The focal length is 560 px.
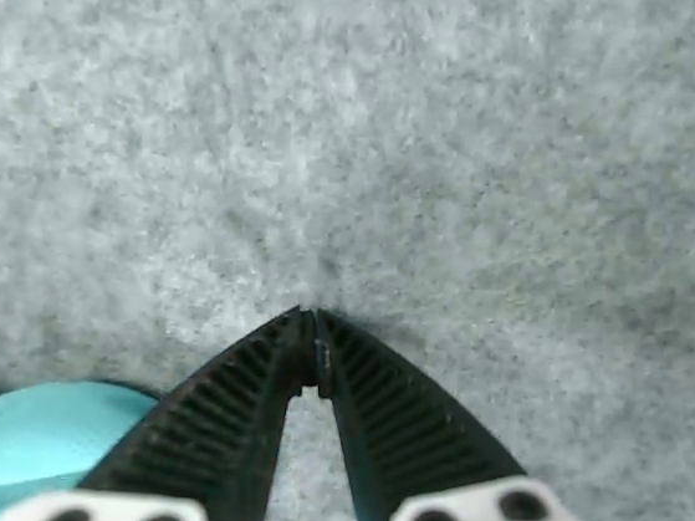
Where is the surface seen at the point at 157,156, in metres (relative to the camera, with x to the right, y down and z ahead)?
(-0.038, -0.021, 0.113)

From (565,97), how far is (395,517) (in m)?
0.078

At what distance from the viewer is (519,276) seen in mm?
118

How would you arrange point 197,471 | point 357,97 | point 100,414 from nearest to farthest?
1. point 197,471
2. point 357,97
3. point 100,414

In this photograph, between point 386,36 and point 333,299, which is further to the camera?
point 333,299

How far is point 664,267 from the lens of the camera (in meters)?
0.115

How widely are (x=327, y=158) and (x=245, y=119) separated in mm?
17

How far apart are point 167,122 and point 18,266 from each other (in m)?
0.049

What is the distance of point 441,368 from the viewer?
0.128 m

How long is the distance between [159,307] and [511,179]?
80mm

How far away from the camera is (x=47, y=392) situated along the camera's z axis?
130mm

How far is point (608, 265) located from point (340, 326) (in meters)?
0.057

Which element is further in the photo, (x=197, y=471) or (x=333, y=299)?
(x=333, y=299)

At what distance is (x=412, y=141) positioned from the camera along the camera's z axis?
109 millimetres

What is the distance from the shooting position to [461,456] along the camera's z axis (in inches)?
3.49

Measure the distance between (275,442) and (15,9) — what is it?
0.307ft

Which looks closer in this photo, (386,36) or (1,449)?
(386,36)

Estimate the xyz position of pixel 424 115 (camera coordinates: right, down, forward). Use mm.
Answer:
(15, -28, 107)

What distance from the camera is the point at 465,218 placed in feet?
0.375

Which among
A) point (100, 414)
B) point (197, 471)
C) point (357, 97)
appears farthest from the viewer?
point (100, 414)

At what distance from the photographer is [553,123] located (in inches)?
4.18

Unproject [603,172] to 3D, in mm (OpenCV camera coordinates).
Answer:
(49, -17, 109)

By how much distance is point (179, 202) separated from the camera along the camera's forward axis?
117mm
